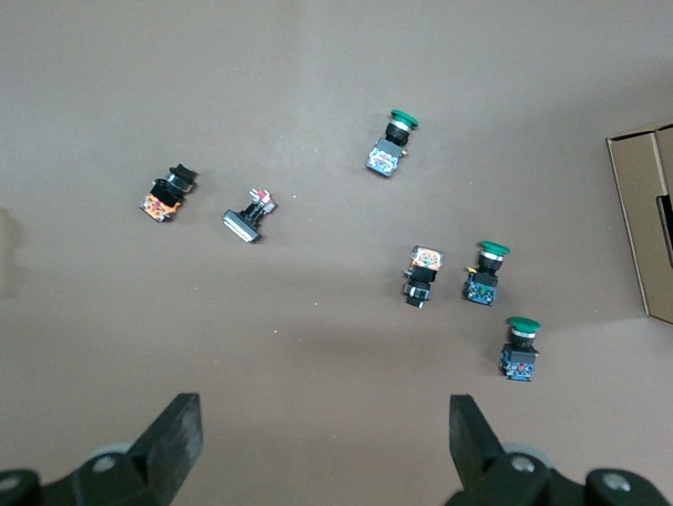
[request] i need the depth for the spot at pixel (656,18)
(in metres)
[reply] 0.522 m
[request] Report the depth value at the spot at pixel (157,275). (in metres)
[reply] 0.582 m
[request] Checking: how far is the spot at pixel (579,293) from my camera right now in metres?
[reply] 0.560 m
[request] what's the real distance the spot at pixel (157,275) to the spot at pixel (425,263)
(in metres)
[reply] 0.356 m
